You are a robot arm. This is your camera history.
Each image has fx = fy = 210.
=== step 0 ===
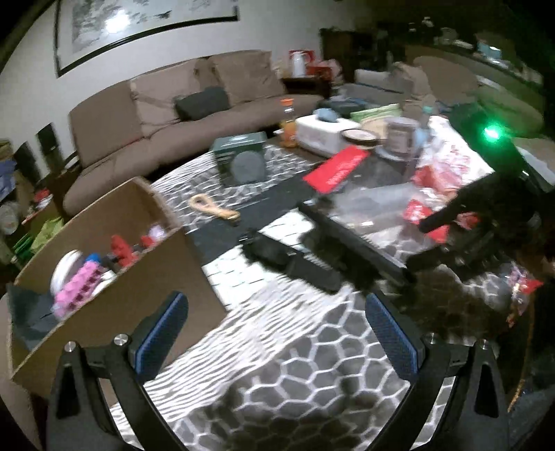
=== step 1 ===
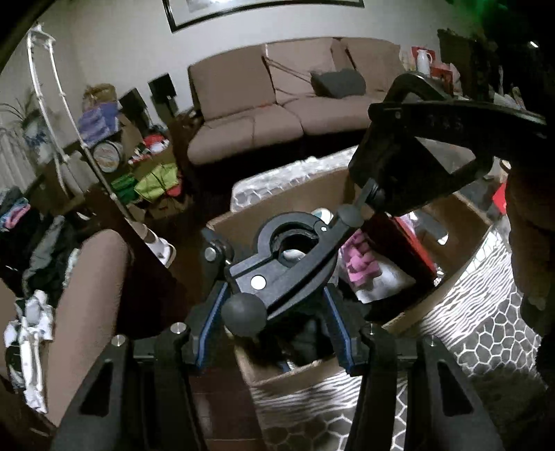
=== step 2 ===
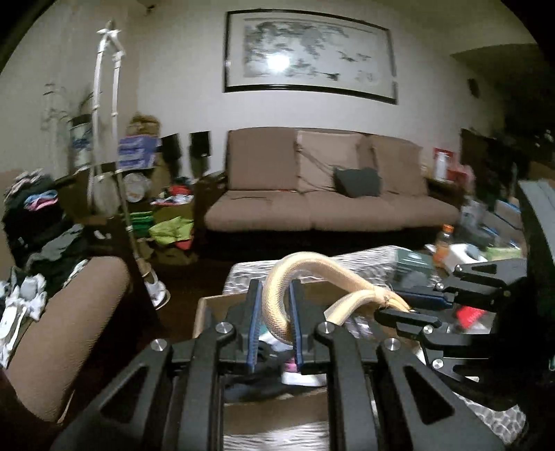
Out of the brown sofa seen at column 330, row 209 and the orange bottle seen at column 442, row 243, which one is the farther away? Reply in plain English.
As for the brown sofa seen at column 330, row 209 and the orange bottle seen at column 442, row 243, the farther away is the brown sofa.
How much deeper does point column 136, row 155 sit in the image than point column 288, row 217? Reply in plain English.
How much farther point column 136, row 155 is than point column 288, row 217 from the camera: 19 cm.
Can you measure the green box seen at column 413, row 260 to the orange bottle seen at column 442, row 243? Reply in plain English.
The orange bottle seen at column 442, row 243 lies at a distance from the green box seen at column 413, row 260 of about 26 cm.
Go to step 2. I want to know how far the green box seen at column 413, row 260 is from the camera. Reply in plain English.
The estimated depth of the green box seen at column 413, row 260 from the camera is 49 cm.
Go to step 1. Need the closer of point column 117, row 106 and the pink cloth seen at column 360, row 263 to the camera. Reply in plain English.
For point column 117, row 106 versus the pink cloth seen at column 360, row 263, closer to the camera is the pink cloth seen at column 360, row 263.
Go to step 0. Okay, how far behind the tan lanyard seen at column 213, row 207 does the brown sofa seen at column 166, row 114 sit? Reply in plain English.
The depth gap between the tan lanyard seen at column 213, row 207 and the farther brown sofa seen at column 166, row 114 is 74 cm.
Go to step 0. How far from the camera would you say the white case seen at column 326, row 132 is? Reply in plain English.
The depth of the white case seen at column 326, row 132 is 52 cm.
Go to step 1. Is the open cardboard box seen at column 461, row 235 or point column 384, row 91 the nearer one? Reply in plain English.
Of the open cardboard box seen at column 461, row 235 and point column 384, row 91, the shallower in depth is the open cardboard box seen at column 461, row 235.
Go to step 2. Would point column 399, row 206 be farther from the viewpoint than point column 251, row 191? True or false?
false
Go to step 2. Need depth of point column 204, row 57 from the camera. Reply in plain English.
The distance between the lens and point column 204, row 57 is 141 cm.
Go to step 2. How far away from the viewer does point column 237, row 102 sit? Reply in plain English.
Point column 237, row 102 lies at roughly 161 cm from the camera.
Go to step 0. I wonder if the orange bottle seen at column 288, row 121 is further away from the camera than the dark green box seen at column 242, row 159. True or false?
true
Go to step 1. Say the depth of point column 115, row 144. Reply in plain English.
Point column 115, row 144 has a depth from the camera of 109 cm.
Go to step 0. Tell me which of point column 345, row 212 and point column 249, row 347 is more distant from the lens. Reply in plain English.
In terms of distance to the camera, between point column 345, row 212 and point column 249, row 347 the larger belongs to point column 345, row 212.
